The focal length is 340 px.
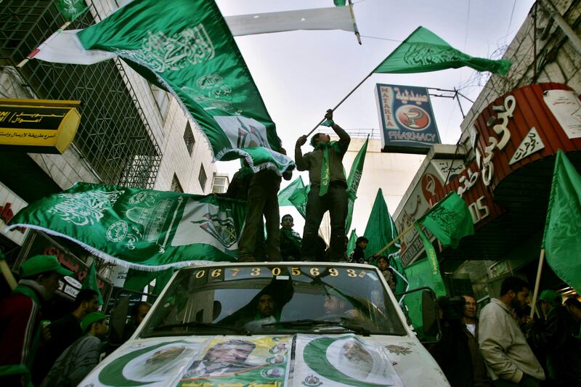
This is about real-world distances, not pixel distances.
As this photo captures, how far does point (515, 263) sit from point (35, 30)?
41.1 feet

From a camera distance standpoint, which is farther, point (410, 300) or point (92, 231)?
point (410, 300)

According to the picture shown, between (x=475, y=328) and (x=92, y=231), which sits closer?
(x=475, y=328)

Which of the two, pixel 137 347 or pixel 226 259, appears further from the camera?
pixel 226 259

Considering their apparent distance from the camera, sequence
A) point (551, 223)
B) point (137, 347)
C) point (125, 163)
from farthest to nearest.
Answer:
point (125, 163), point (551, 223), point (137, 347)

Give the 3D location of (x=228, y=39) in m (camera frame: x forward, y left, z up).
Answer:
(4.64, 0.85, 2.12)

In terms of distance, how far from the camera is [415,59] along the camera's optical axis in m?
6.62

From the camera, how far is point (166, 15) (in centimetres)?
429

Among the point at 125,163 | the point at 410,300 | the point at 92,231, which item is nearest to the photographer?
the point at 92,231

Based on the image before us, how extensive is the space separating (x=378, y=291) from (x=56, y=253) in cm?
790

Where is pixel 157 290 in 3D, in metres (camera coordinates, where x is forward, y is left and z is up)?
(5.85, 2.31, -1.67)

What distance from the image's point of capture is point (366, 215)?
22.2m

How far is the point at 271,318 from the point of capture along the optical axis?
260 centimetres

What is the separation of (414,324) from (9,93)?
8.54m

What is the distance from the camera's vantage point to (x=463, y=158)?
440 inches

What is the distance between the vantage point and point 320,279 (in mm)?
3023

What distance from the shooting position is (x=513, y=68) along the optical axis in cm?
811

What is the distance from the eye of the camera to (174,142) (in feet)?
51.0

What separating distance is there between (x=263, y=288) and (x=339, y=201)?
2871 millimetres

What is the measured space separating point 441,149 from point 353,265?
9.65 metres

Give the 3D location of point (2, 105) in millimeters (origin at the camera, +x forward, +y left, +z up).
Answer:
(5578, 4759, 1452)

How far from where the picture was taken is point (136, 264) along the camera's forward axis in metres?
4.90

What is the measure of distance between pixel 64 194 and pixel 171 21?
3.16 metres
